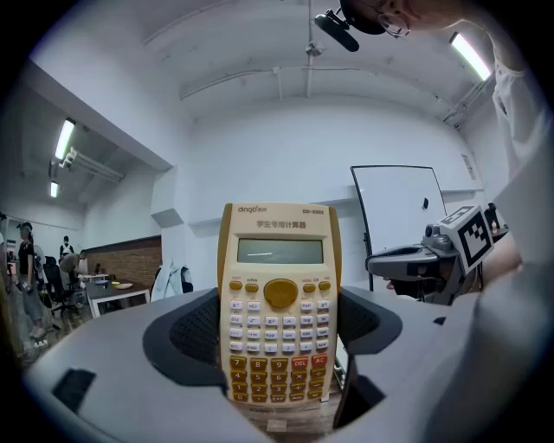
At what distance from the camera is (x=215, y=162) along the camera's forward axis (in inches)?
53.52

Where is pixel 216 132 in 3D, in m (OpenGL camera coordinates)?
(-0.812, 1.191, -1.457)

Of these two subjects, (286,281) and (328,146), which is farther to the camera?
(328,146)

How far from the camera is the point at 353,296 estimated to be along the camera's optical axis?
0.198 ft

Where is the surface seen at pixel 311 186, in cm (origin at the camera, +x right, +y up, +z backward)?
(32.1, 33.3, -119.4)

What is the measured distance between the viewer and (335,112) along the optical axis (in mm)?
1355

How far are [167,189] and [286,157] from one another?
1.349 m

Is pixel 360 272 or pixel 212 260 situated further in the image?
pixel 212 260

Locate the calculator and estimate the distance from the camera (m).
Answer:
[280,316], 0.064 m

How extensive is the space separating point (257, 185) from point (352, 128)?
4.572ft

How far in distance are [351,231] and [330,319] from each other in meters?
1.380

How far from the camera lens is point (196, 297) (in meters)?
0.060

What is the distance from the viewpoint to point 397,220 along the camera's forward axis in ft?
2.915

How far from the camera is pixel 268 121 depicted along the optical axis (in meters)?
1.400

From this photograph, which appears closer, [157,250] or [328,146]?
[328,146]

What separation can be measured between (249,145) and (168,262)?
1.433m

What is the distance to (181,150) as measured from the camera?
1.322 metres

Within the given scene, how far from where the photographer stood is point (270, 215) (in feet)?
0.272
